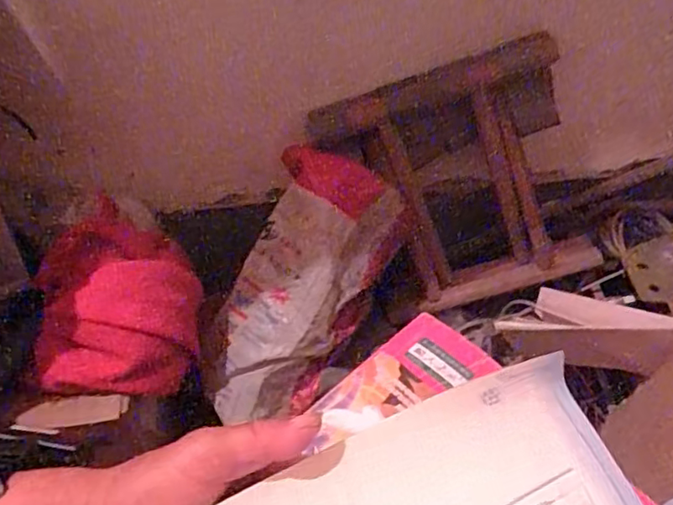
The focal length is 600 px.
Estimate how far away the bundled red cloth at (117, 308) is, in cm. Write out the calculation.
Endpoints: (107, 196), (107, 393)
Real size ≈ 20.3 cm
Size in the image = 393 - 196 = 197 px
Depth = focal length · real size / size in the image = 600 · 20.3 / 197 = 61.8 cm
